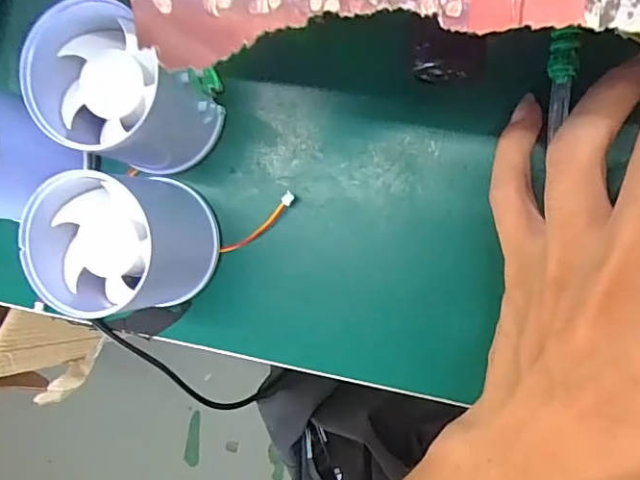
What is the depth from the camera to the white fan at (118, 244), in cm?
21.5
